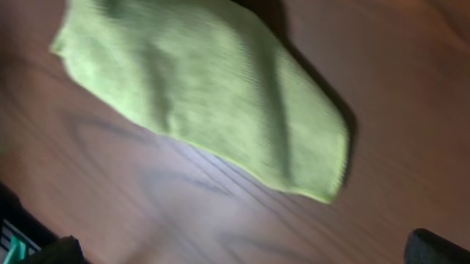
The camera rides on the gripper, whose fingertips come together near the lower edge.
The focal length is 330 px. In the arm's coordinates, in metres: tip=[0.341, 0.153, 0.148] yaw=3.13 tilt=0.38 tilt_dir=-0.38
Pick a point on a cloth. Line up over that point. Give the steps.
Cloth: at (170, 51)
Going straight down, the gripper lands at: (313, 127)
Gap right in the image ≈ -0.088 m
Gap up in the image ≈ 0.051 m
Image right, in the arm's axes = (cos(yaw), sin(yaw)) = (cos(3.13), sin(3.13)) = (-1.000, 0.012)
Image up, in the arm's axes = (-sin(yaw), cos(yaw)) = (-0.012, -1.000)
Move = gap right * image right + gap up * image up = -0.088 * (-1.000, 0.012) + 0.051 * (-0.012, -1.000) = (0.087, -0.052) m
Goal = tip + move = (0.341, 0.153) + (0.087, -0.052) = (0.428, 0.101) m
Length of the move = sqrt(0.087^2 + (-0.052)^2) = 0.101 m
Already lined up (within 0.02 m)? 0.101 >= 0.02, so no
